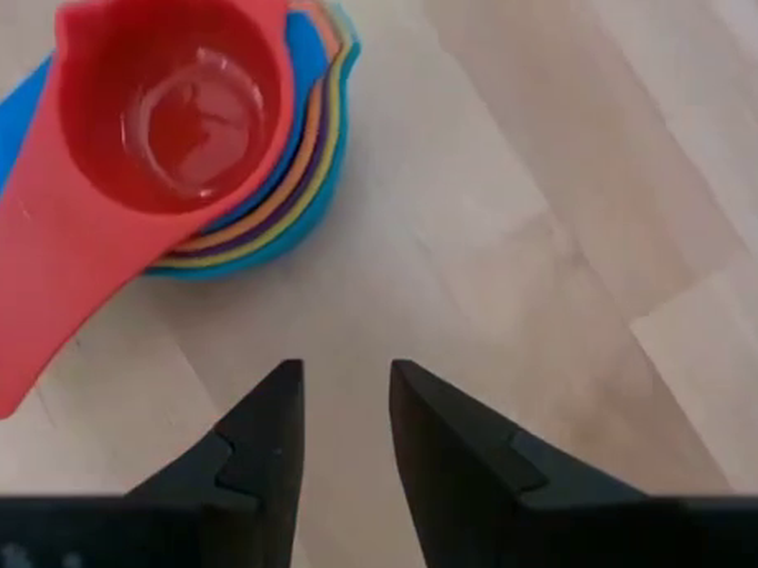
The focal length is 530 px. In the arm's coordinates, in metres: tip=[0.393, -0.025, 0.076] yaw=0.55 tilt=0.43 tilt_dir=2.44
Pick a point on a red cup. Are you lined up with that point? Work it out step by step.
Red cup: at (172, 109)
Spot straight below the gripper: (365, 355)
Error right in the picture ≈ -0.053 m
Error up in the picture ≈ 0.071 m
Picture right, in the arm's axes = (cos(yaw), sin(yaw)) = (cos(0.55), sin(0.55)) = (0.853, 0.523)
Picture up, in the arm's axes = (-sin(yaw), cos(yaw)) = (-0.523, 0.853)
Move = error right × picture right + error up × picture up = -0.053 × (0.853, 0.523) + 0.071 × (-0.523, 0.853) = (-0.082, 0.033) m
Target = tip + move = (0.393, -0.025) + (-0.082, 0.033) = (0.311, 0.008) m
Distance to move = √((-0.082)² + 0.033²) = 0.088 m
Lined up (within 0.02 m)? 0.088 ≥ 0.02, so no
